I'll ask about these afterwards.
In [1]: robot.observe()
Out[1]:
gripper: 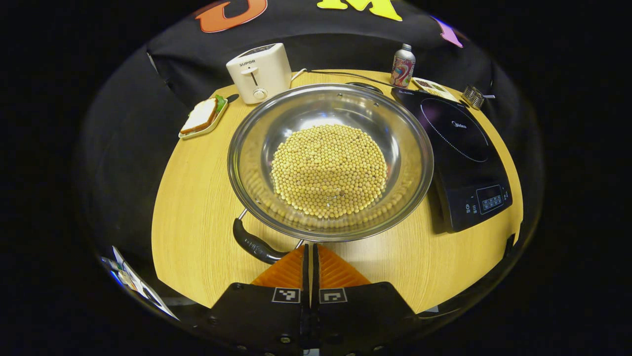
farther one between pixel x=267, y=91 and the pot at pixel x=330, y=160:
pixel x=267, y=91
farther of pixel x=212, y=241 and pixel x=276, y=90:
pixel x=276, y=90
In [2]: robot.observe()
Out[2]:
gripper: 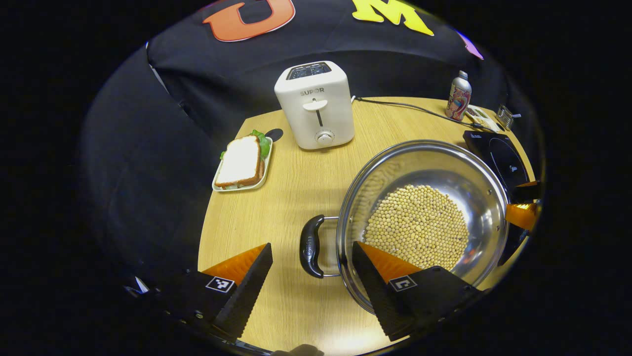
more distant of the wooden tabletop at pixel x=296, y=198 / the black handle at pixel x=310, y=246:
wooden tabletop
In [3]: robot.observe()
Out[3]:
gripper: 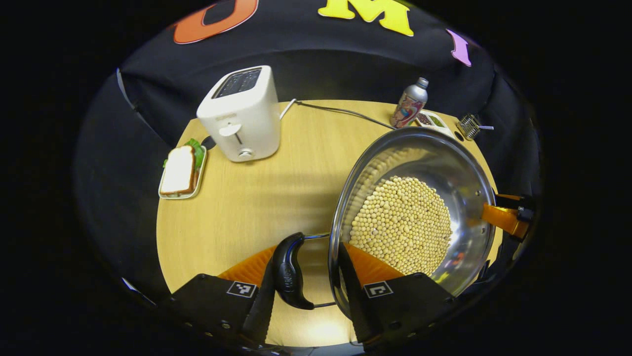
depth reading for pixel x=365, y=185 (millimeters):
179
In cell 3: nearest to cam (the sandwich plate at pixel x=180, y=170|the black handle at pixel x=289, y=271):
black handle
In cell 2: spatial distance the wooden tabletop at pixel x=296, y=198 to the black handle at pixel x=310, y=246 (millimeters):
114
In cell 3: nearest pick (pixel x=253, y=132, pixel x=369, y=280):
pixel x=369, y=280
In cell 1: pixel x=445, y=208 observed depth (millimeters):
153
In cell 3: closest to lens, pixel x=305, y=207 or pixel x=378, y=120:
pixel x=305, y=207
